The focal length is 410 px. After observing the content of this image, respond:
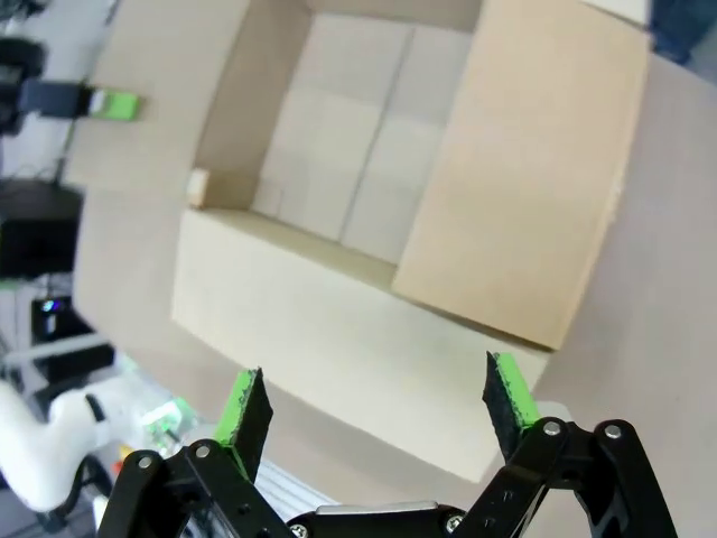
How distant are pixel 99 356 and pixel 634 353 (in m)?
1.947

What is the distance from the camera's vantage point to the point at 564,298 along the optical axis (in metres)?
0.247

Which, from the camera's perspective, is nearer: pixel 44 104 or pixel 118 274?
pixel 44 104

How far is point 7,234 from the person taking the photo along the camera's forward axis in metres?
1.047

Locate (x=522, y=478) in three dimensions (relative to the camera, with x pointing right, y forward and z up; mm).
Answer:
(36, 79, -45)

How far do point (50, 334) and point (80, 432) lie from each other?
122.7 centimetres

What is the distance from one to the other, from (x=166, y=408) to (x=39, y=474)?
0.301m

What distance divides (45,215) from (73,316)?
0.503 meters

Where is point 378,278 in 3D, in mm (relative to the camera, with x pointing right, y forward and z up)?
(15, 325, -2)

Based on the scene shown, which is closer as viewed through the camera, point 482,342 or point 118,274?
point 482,342

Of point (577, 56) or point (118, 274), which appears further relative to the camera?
point (118, 274)

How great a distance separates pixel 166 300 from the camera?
52.6 centimetres

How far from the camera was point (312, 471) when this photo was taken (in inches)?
18.21

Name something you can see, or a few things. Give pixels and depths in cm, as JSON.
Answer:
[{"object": "bare box", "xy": [314, 325], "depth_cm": 32.4}]

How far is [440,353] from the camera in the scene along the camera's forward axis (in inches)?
11.24

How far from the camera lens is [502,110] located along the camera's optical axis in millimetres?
239

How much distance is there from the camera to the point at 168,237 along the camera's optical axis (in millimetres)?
518

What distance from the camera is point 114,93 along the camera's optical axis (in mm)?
270
